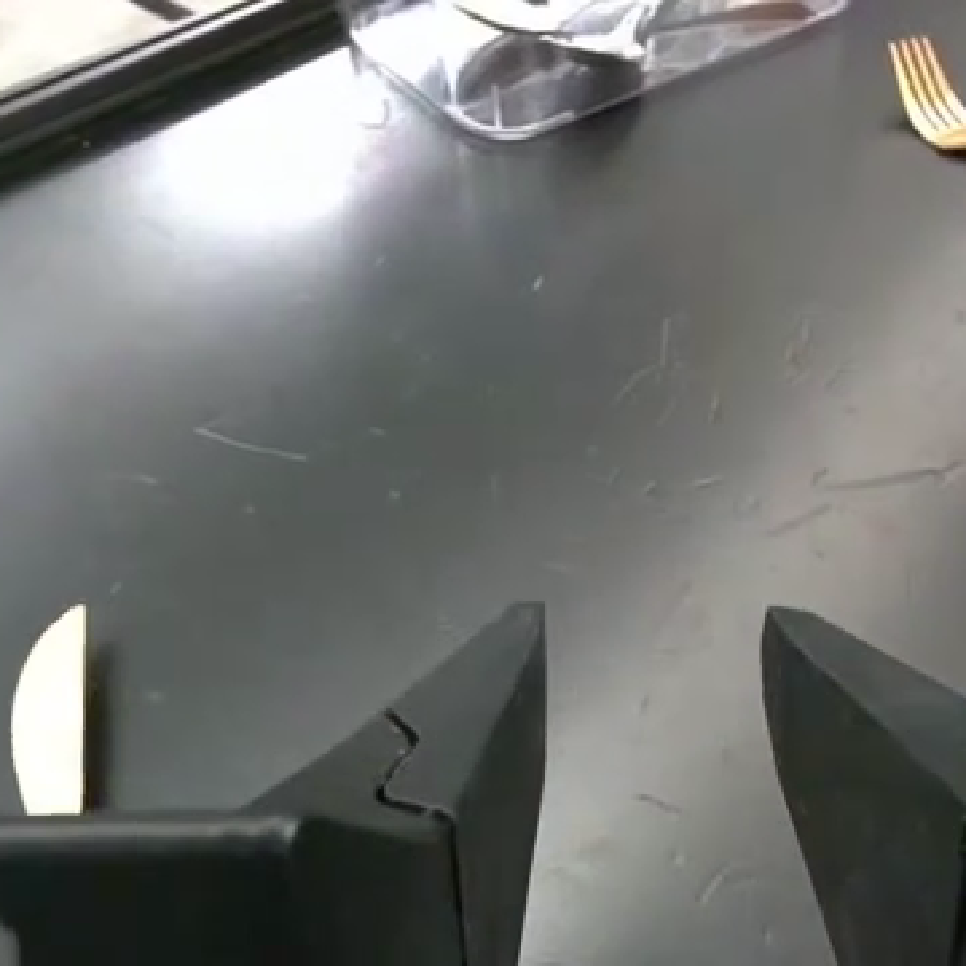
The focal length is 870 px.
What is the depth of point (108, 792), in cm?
19.7
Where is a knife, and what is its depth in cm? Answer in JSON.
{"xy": [49, 712], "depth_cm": 20.0}
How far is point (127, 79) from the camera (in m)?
0.372
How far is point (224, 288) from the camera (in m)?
0.306
